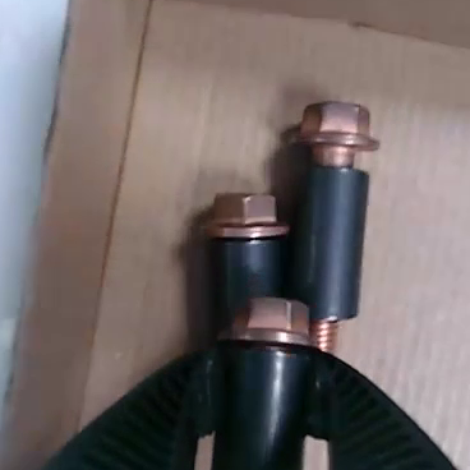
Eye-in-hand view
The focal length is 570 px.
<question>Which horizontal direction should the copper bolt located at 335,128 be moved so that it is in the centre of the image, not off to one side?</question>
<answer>left</answer>
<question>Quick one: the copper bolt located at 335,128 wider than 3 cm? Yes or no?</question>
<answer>No.</answer>
